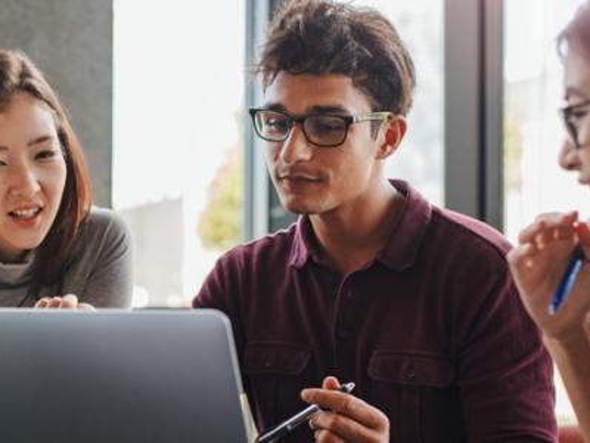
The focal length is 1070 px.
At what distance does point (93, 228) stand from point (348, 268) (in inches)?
24.3

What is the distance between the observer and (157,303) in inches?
148

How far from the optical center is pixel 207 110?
382 centimetres

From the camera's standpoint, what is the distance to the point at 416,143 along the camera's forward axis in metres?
3.23

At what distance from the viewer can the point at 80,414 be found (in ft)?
3.96

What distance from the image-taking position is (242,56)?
380cm

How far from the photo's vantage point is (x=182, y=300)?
3.79 metres

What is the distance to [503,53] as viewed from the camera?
297cm

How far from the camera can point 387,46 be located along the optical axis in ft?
6.80

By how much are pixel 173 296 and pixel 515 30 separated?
155 cm

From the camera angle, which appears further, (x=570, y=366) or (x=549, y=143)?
(x=549, y=143)

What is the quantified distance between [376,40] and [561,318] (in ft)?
2.62

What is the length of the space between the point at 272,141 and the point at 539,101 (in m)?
1.23

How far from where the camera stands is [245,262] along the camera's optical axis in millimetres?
2009

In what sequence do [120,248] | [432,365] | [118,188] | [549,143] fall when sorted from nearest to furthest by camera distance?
[432,365], [120,248], [549,143], [118,188]

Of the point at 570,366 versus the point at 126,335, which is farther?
the point at 570,366

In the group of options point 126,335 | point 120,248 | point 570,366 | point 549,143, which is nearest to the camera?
point 126,335

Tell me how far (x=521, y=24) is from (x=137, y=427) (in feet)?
6.80

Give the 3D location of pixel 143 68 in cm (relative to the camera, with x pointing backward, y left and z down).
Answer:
(-370, 52, -53)

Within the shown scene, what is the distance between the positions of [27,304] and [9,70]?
479 mm

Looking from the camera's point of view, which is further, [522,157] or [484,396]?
[522,157]

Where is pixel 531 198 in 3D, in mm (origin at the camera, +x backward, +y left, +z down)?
(-2966, -654, -63)

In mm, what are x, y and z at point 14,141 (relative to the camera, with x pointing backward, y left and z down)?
(-2115, 555, -159)
